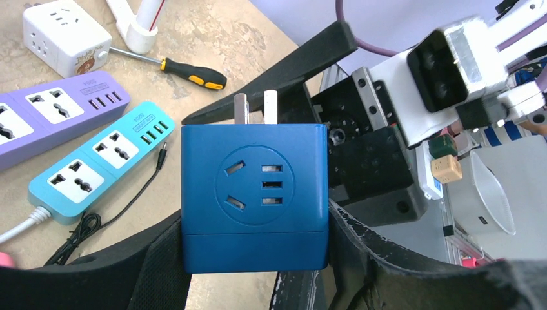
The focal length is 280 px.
Where along the depth axis is the blue socket block @ (255,198), counting from the camera, in inches? A rough figure will do.
roughly 4 inches
What distance separates the screwdriver @ (206,77) from the purple power strip @ (61,108), in inches? A rough figure will do.
roughly 8 inches
Which lies at the greater depth: the screwdriver or the purple power strip?
the screwdriver
Ignore everything else; how wide is the blue socket block @ (255,198), in inches? A rough figure will do.
roughly 2 inches
